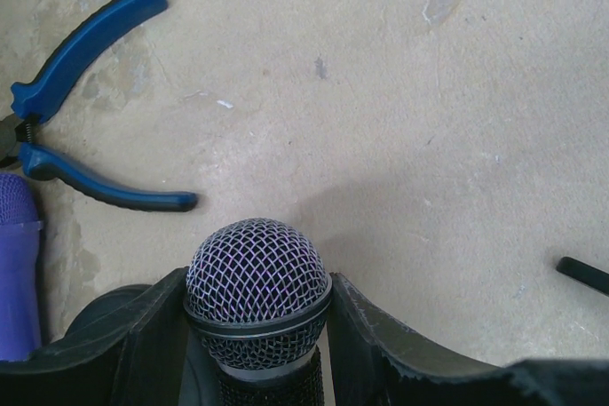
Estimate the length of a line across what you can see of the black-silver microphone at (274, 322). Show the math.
Real size ≈ 4.4 cm
Endpoints: (190, 322), (325, 322)
Apparent size = 325 - 190 = 135 px
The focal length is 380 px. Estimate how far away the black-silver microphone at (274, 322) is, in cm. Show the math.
Distance = focal length * real size / apparent size = 380 * 4.4 / 135 = 12.4 cm
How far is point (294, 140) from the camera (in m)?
0.194
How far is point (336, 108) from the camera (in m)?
0.188
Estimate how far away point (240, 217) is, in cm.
20.4
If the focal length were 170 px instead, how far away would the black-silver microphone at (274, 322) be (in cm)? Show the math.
Distance = focal length * real size / apparent size = 170 * 4.4 / 135 = 5.5 cm
